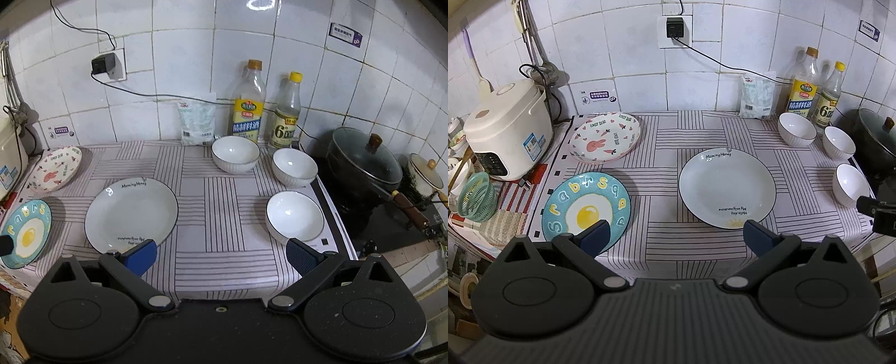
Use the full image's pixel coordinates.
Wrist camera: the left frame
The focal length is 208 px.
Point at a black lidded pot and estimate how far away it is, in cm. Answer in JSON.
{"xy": [364, 162], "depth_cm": 50.7}
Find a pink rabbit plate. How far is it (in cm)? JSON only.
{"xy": [56, 168], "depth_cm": 51.9}
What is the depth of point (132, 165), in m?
0.54
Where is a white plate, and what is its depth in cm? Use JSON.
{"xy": [131, 213], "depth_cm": 42.1}
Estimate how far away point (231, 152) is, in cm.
54.8
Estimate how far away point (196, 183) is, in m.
0.50
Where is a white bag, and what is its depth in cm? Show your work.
Location: (197, 122)
Opposite edges: (180, 122), (214, 123)
Size in the image = √((214 − 180)² + (123 − 122)²) = 34 px
True size ≈ 9.4 cm
Distance = focal length × true size / size in the image = 208 × 9.4 / 34 = 57.5 cm
